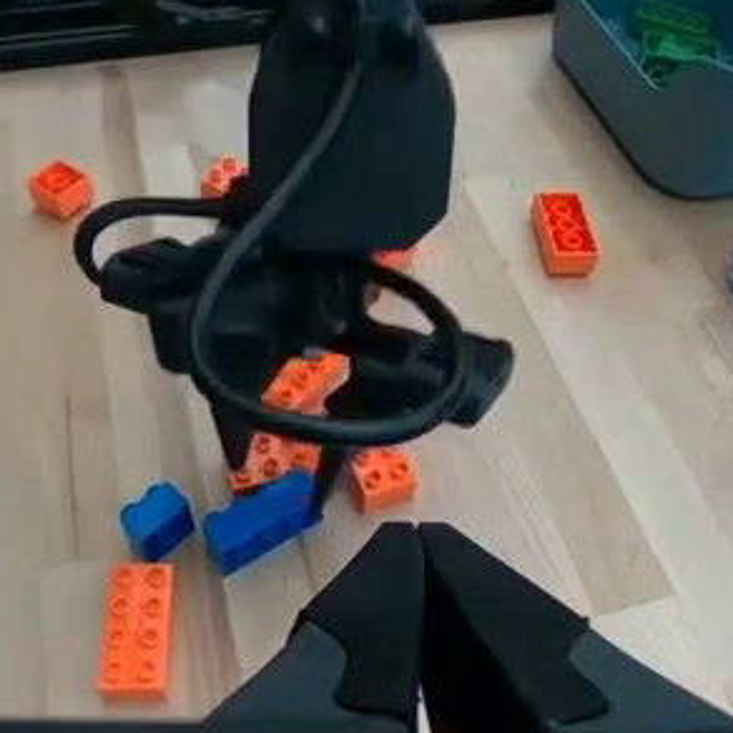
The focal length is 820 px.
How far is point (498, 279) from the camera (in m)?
0.566
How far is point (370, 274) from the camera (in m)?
0.328
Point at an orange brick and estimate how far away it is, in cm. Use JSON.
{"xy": [58, 187], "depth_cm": 56.9}
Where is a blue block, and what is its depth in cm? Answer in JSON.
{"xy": [154, 518], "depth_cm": 41.8}
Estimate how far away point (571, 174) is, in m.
0.636
